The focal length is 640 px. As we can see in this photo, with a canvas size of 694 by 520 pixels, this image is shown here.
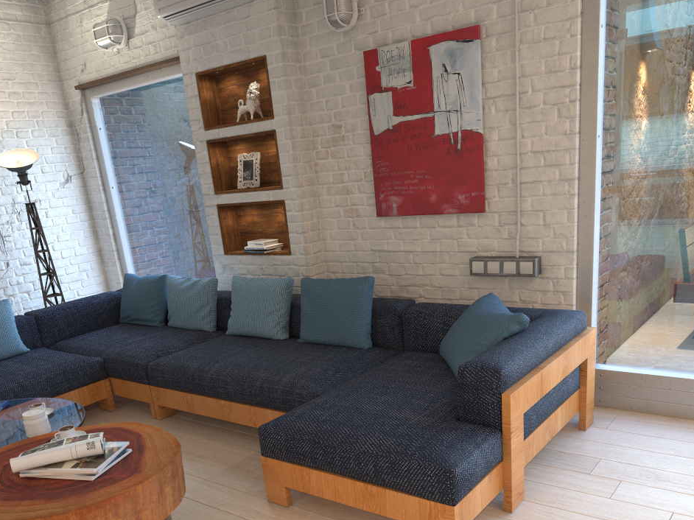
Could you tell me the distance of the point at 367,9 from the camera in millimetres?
4072

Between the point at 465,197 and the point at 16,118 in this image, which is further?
the point at 16,118

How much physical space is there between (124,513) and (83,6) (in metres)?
4.75

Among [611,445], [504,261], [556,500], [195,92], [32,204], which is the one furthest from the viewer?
[32,204]

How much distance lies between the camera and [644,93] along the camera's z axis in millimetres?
3322

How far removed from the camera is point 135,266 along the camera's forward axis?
6.15 m

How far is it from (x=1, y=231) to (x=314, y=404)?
393cm

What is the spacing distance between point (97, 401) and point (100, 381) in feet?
0.45

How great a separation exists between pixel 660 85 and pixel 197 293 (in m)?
3.08

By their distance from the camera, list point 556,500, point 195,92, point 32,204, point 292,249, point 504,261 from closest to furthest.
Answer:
point 556,500 < point 504,261 < point 292,249 < point 195,92 < point 32,204

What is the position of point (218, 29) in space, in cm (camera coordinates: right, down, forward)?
(-84, -147, 458)

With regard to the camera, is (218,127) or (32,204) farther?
(32,204)

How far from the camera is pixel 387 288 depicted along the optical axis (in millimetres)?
4312

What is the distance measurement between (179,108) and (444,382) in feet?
11.2

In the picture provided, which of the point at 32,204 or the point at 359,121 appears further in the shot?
the point at 32,204

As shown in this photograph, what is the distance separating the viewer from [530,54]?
3.53m

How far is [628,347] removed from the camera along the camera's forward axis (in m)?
3.51

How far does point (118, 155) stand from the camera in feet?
19.6

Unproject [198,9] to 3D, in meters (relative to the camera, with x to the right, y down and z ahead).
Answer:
(-0.94, -1.55, 4.46)

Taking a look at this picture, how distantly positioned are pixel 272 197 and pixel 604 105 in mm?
2147

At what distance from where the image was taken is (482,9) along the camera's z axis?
3656 millimetres

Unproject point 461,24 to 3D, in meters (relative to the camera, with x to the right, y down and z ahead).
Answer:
(0.61, -1.22, 3.74)

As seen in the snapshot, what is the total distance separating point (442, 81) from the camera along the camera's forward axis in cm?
381
